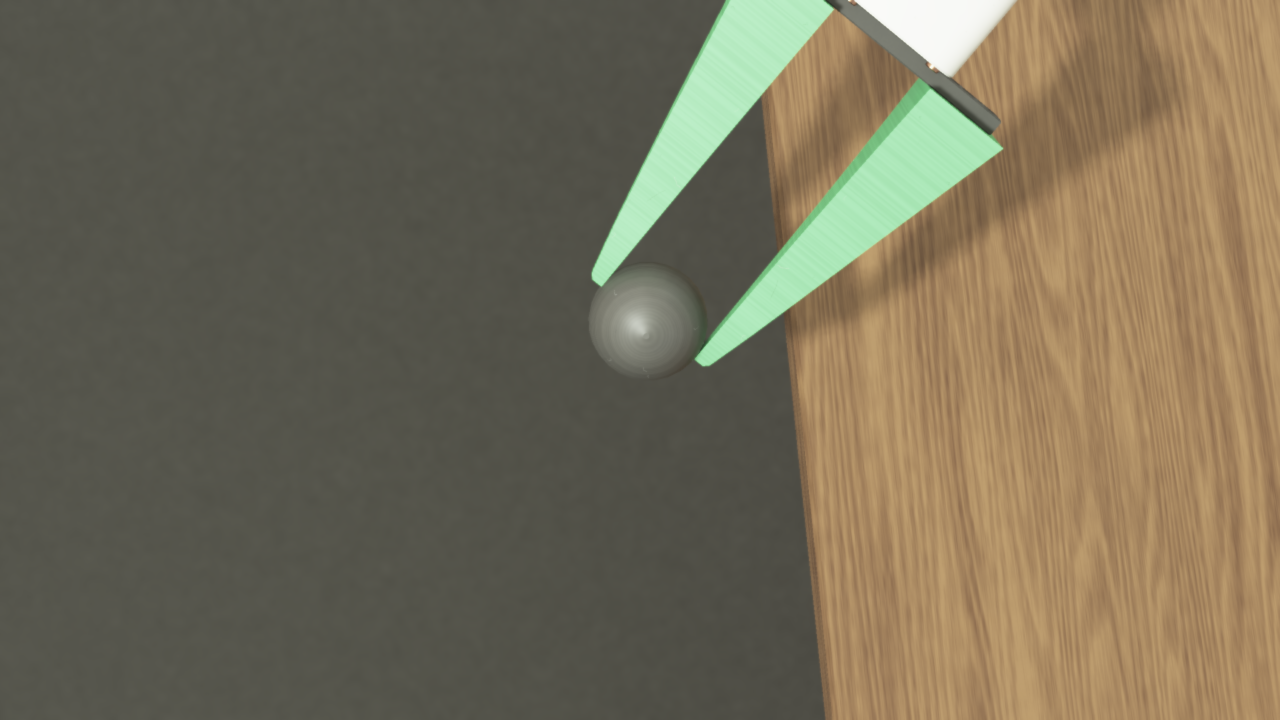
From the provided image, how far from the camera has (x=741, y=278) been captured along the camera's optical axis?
4.881ft

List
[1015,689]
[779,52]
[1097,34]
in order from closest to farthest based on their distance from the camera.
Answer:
[779,52], [1015,689], [1097,34]

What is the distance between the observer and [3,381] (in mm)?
1465

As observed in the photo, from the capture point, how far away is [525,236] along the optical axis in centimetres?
149.2

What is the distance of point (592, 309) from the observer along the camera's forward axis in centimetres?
69.2

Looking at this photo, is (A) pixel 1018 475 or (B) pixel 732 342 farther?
(A) pixel 1018 475

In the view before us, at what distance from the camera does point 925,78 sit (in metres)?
0.666

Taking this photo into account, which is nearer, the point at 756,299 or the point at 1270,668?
the point at 756,299

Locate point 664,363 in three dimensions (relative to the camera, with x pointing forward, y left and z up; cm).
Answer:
(68.6, -0.8, -0.1)

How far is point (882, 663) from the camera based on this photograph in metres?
0.815

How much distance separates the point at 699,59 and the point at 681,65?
33.94 inches

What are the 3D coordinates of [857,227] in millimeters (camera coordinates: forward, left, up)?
(679, -71, 43)

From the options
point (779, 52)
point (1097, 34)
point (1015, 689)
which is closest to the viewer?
point (779, 52)

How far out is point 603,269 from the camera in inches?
27.22

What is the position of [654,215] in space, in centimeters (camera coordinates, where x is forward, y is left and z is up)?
(68.5, -0.5, 4.7)

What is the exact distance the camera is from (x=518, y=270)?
4.877 ft

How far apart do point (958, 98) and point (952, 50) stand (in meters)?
0.016

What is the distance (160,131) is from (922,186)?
94.5 centimetres

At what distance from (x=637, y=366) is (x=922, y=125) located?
0.121 m

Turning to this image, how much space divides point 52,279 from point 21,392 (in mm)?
83

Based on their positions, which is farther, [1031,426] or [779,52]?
[1031,426]

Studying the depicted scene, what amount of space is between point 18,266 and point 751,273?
0.520 metres

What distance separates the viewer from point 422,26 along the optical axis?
1.523m
